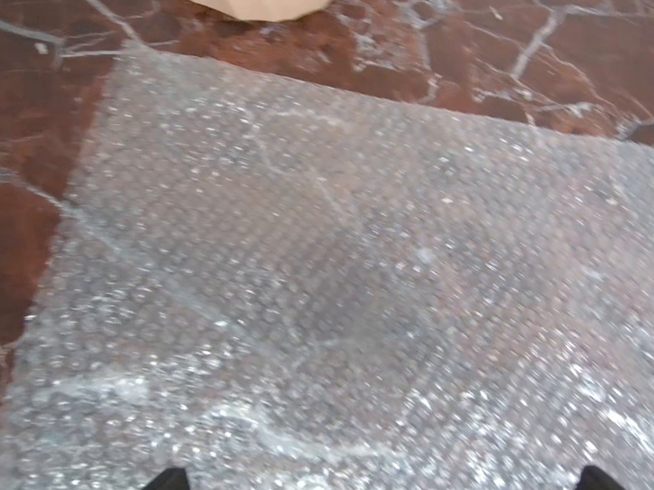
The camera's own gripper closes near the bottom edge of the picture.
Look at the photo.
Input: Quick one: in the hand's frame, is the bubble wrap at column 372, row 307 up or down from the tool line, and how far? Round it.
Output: down 4 cm
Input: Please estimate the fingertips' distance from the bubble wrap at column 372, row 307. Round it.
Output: about 15 cm
